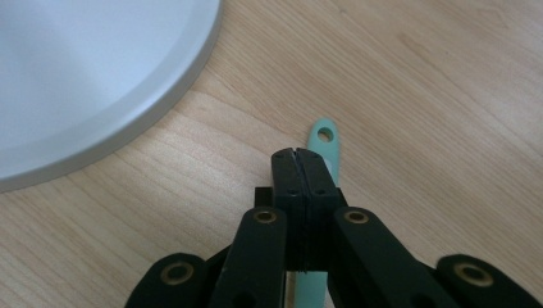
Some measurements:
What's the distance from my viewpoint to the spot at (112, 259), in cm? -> About 11cm.
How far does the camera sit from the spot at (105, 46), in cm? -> It's 12cm away.
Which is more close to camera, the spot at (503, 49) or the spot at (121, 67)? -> The spot at (121, 67), I think.
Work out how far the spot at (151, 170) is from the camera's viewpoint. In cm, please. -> Somewhere near 12cm.
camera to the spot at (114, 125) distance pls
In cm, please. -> Maybe 11cm.
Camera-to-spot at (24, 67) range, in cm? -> Close to 11cm.
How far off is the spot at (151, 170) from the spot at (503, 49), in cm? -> It's about 21cm.
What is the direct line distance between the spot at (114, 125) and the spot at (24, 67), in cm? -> 5cm or so.
